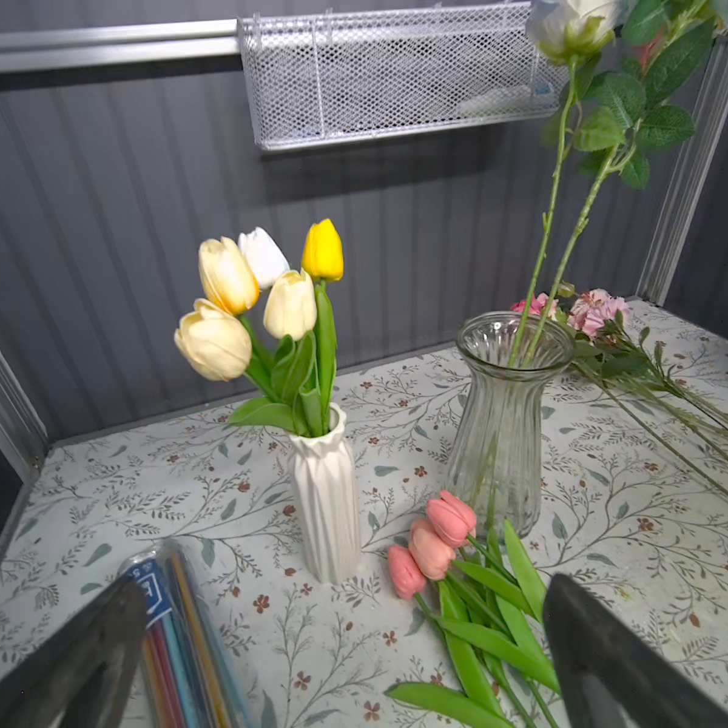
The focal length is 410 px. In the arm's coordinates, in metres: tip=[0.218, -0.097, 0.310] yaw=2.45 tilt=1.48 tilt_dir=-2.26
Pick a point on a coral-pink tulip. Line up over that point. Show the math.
Coral-pink tulip: pixel (407, 577)
Going straight down, the gripper lands: below the image
Error right in the image ~ 0.039 m
Error up in the image ~ 0.170 m
Image right, in the arm's axes = (cos(yaw), sin(yaw)) = (cos(2.45), sin(2.45)) = (-0.770, 0.638)
Image up, in the arm's axes = (-sin(yaw), cos(yaw)) = (-0.638, -0.770)
Move = error right * image right + error up * image up = 0.039 * (-0.770, 0.638) + 0.170 * (-0.638, -0.770) = (-0.138, -0.106) m
New position = tip + move = (0.218, -0.097) + (-0.138, -0.106) = (0.080, -0.203) m
Distance to move = sqrt((-0.138)**2 + (-0.106)**2) = 0.174 m
Already lined up (within 0.02 m)? 0.174 >= 0.02, so no
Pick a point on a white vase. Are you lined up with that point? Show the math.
White vase: pixel (322, 456)
Going straight down, the gripper lands: below the image
Error right in the image ~ -0.027 m
Error up in the image ~ 0.193 m
Image right, in the arm's axes = (cos(yaw), sin(yaw)) = (cos(2.45), sin(2.45)) = (-0.770, 0.638)
Image up, in the arm's axes = (-sin(yaw), cos(yaw)) = (-0.638, -0.770)
Move = error right * image right + error up * image up = -0.027 * (-0.770, 0.638) + 0.193 * (-0.638, -0.770) = (-0.102, -0.166) m
New position = tip + move = (0.218, -0.097) + (-0.102, -0.166) = (0.116, -0.263) m
Distance to move = sqrt((-0.102)**2 + (-0.166)**2) = 0.195 m
Lined up (within 0.02 m)? 0.195 >= 0.02, so no
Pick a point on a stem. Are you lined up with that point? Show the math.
Stem: pixel (560, 158)
Going straight down, the gripper lands: below the image
Error right in the image ~ 0.199 m
Error up in the image ~ 0.339 m
Image right, in the arm's axes = (cos(yaw), sin(yaw)) = (cos(2.45), sin(2.45)) = (-0.770, 0.638)
Image up, in the arm's axes = (-sin(yaw), cos(yaw)) = (-0.638, -0.770)
Move = error right * image right + error up * image up = 0.199 * (-0.770, 0.638) + 0.339 * (-0.638, -0.770) = (-0.370, -0.134) m
New position = tip + move = (0.218, -0.097) + (-0.370, -0.134) = (-0.152, -0.231) m
Distance to move = sqrt((-0.370)**2 + (-0.134)**2) = 0.394 m
Lined up (within 0.02 m)? 0.394 >= 0.02, so no
